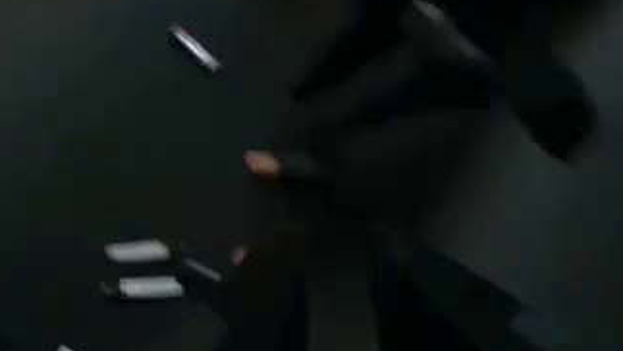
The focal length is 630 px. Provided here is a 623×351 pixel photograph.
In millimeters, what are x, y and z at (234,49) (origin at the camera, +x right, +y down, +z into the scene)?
(-57, -93, 453)

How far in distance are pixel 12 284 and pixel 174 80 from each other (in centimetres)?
17.1

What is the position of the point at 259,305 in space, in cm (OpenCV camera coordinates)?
(-0.6, 1.5, 7.4)

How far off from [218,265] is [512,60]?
8.08 inches

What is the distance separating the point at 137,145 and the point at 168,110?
3.4 cm

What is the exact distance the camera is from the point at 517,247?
40.7cm

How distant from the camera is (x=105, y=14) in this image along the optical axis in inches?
17.87

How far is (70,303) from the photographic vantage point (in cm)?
35.4

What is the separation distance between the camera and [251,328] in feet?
0.224

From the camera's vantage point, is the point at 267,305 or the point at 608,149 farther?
the point at 608,149

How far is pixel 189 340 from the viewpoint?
0.215 ft

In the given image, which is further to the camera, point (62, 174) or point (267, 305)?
point (62, 174)

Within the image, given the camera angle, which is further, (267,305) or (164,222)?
(164,222)

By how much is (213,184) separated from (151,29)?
0.136 meters

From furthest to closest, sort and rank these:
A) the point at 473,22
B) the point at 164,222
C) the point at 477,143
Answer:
the point at 477,143 → the point at 164,222 → the point at 473,22

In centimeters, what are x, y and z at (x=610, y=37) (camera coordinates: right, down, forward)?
(23.8, -11.0, 50.4)

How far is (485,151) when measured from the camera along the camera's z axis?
1.438 ft

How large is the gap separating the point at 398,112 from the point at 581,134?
84mm

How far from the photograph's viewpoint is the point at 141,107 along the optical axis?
421 millimetres

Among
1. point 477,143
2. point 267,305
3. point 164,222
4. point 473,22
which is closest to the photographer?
point 267,305

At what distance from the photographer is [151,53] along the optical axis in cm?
44.3

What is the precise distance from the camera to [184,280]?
14.35 inches

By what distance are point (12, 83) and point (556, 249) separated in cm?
37.8
